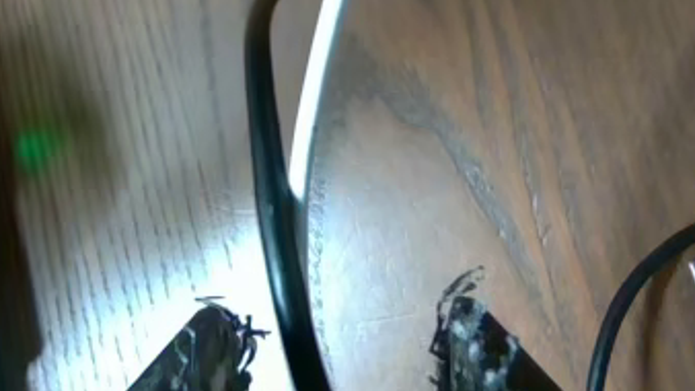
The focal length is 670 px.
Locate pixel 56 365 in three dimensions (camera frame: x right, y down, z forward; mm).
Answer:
(-114, 66, 263)

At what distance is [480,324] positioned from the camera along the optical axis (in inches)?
3.41

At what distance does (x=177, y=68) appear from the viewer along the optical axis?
24.6 centimetres

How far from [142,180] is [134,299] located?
0.04 metres

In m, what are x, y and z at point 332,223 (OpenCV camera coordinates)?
(-0.006, 0.009, 0.231)

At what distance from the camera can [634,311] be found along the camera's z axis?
0.20 meters

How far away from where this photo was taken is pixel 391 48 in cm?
22.4

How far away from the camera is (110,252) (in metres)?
0.26

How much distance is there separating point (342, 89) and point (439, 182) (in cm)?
4.6

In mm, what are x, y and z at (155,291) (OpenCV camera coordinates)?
(-72, 35, 250)

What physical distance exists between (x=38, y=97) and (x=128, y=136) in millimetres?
47

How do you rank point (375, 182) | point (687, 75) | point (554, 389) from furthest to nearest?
point (375, 182) > point (687, 75) > point (554, 389)

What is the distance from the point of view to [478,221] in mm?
217

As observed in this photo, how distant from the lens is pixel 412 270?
0.22 metres

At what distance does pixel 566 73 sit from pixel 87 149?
179mm

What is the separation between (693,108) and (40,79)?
0.24 metres

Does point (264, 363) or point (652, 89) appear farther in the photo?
point (264, 363)

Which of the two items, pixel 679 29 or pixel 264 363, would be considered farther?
pixel 264 363

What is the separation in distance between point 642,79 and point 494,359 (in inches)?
6.09

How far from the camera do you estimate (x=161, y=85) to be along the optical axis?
0.816 ft

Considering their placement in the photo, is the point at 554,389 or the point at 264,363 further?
the point at 264,363

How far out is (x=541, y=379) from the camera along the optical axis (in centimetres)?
7.4

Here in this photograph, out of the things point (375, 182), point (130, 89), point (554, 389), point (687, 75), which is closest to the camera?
point (554, 389)
